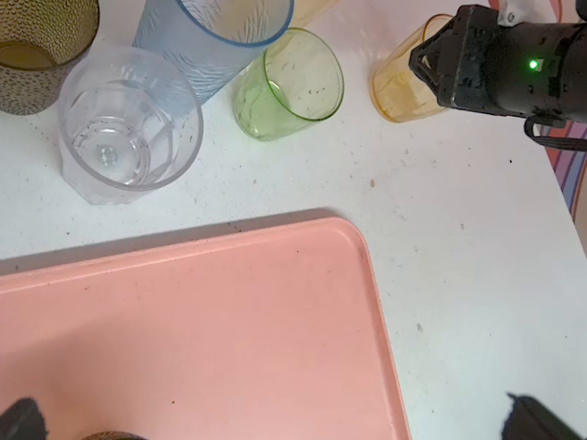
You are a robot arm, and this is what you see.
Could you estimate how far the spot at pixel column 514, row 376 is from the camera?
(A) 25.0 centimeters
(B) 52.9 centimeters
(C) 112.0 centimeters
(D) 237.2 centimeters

B

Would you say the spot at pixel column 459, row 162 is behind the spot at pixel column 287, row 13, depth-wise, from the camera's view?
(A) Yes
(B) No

A

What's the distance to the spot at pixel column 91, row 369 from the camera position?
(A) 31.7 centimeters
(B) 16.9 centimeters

A

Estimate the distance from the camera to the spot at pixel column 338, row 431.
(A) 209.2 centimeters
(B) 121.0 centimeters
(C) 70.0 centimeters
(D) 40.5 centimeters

D

